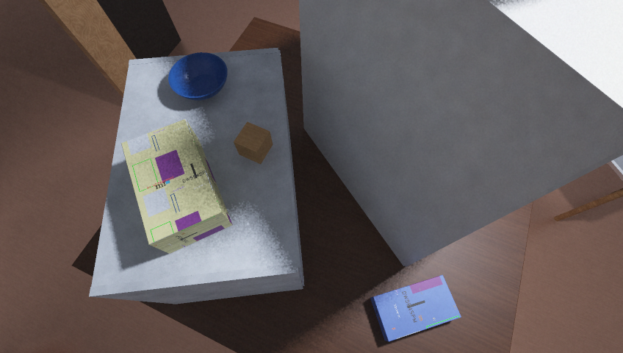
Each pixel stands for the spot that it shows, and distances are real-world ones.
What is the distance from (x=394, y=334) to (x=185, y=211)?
0.500 m

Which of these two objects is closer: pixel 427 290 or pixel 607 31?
pixel 607 31

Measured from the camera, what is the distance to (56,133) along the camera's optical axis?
1.874 metres

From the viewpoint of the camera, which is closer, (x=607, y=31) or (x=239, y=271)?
(x=607, y=31)

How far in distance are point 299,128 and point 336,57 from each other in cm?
39.1

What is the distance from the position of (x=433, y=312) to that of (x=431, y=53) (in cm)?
55.2

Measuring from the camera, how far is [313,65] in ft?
2.019

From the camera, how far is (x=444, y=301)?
2.202 ft

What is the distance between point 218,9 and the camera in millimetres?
2320

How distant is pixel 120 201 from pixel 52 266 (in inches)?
59.75

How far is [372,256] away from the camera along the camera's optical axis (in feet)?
2.455

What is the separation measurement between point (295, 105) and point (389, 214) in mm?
455

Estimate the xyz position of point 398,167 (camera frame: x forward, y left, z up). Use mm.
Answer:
(518, -146, 15)

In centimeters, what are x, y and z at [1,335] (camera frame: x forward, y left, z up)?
(142.8, 143.0, -73.3)

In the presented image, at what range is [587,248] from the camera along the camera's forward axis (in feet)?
5.229

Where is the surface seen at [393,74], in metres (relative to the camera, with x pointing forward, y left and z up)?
(0.406, -0.107, 0.133)

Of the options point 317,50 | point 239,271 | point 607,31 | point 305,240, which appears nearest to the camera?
point 607,31

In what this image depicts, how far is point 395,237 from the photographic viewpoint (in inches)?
27.23

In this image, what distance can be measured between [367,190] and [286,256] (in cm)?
30.6

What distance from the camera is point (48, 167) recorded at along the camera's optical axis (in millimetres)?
1781

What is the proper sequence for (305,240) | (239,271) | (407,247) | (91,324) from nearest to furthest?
(239,271), (407,247), (305,240), (91,324)

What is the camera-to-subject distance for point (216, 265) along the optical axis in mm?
447
